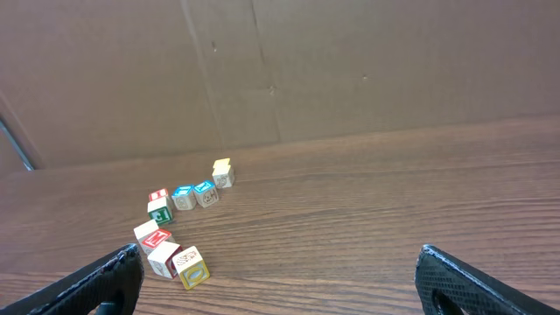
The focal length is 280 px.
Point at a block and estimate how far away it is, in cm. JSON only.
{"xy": [189, 263], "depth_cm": 32.2}
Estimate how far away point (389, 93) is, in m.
0.56
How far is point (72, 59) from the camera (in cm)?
67.8
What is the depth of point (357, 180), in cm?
45.6
